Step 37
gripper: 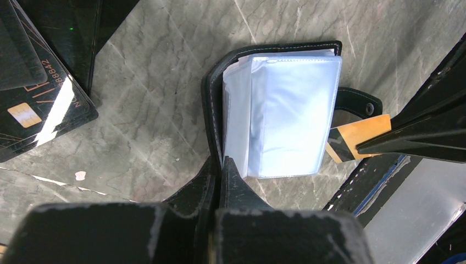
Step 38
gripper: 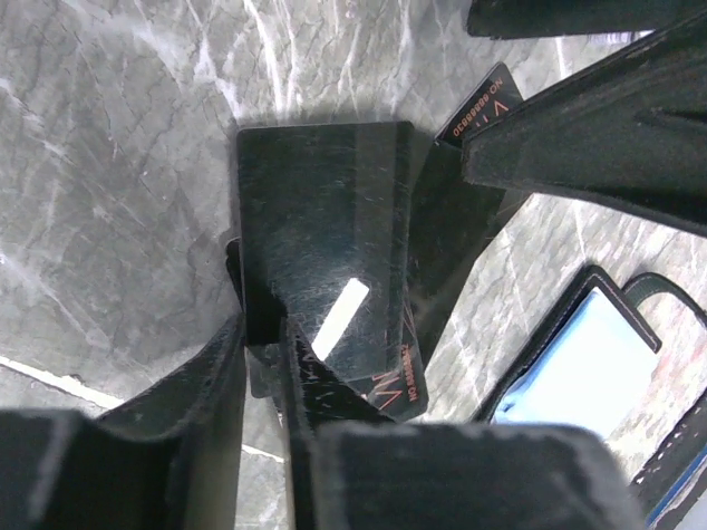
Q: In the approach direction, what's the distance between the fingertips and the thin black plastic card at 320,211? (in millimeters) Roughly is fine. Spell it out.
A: twenty-two millimetres
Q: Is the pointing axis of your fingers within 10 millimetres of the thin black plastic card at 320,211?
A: no
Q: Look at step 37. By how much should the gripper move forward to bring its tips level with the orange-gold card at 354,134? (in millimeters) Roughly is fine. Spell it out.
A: forty-four millimetres
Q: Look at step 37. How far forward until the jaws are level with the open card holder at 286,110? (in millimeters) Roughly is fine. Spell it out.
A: thirty-eight millimetres
